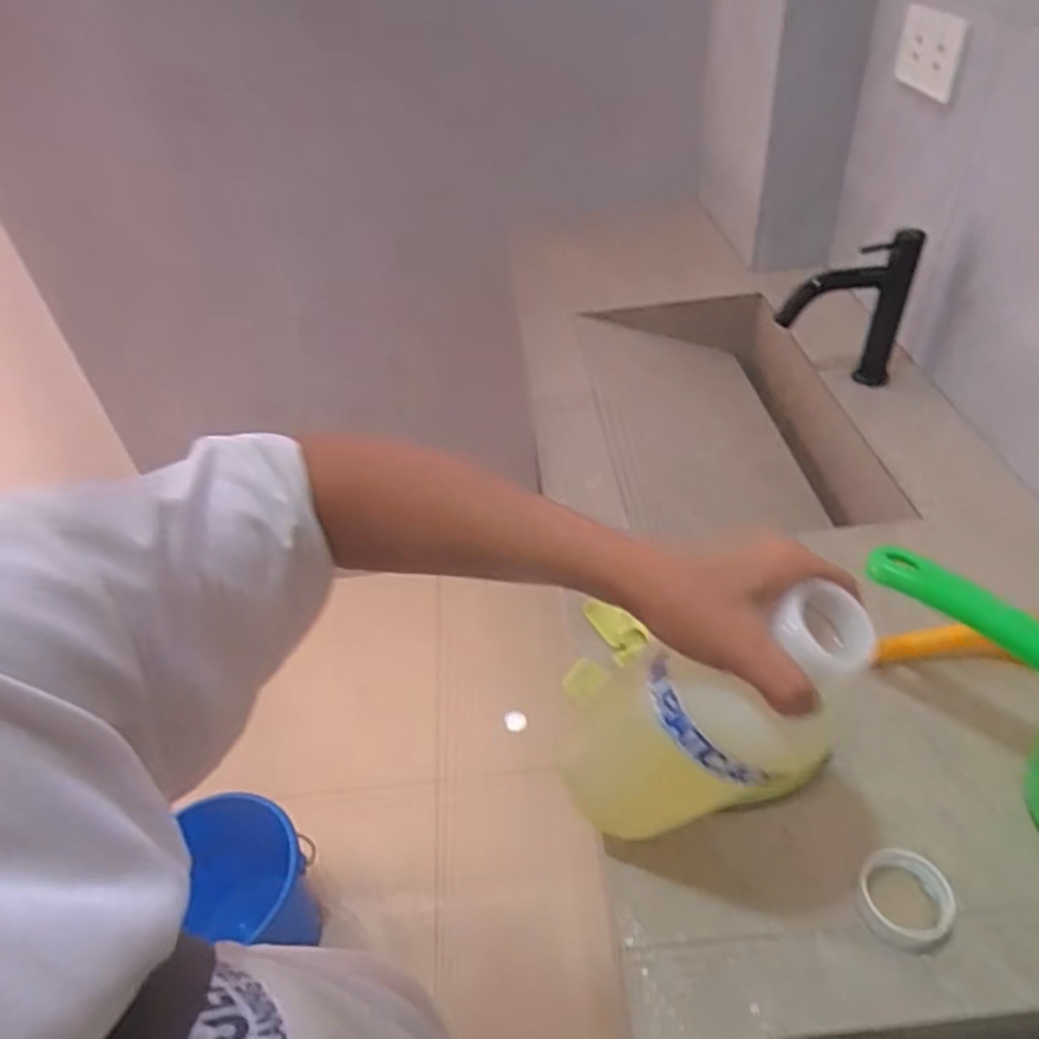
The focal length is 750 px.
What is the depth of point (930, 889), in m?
0.428
